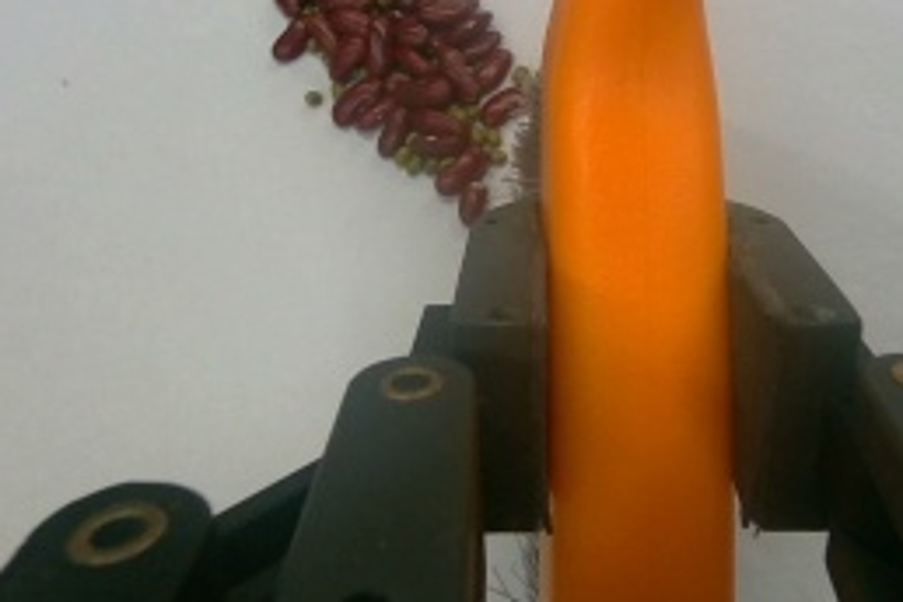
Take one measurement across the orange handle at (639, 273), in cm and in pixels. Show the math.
Physical size ≈ 2.0 cm
Opposite edges: (551, 273), (726, 273)
Apparent size = 726 − 551 = 175 px
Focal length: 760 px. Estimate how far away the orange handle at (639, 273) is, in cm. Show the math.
Depth = focal length × physical size / apparent size = 760 × 2.0 / 175 = 8.7 cm
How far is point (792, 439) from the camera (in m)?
0.078
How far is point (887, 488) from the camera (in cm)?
6.5
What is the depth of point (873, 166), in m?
0.189
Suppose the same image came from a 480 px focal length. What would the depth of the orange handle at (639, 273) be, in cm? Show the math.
Depth = focal length × physical size / apparent size = 480 × 2.0 / 175 = 5.5 cm
